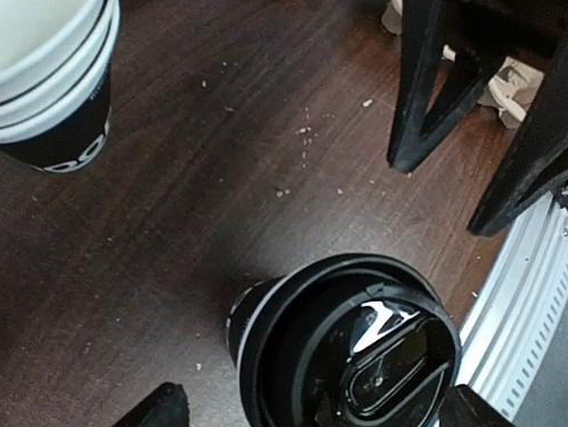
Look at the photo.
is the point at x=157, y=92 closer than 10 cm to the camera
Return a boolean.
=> False
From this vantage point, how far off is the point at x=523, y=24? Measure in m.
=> 0.105 m
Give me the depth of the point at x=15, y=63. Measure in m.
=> 0.079 m
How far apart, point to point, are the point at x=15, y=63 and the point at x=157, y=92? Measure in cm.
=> 15.9 cm
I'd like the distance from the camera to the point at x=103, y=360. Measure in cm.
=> 20.0 cm
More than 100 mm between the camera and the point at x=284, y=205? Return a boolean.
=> True
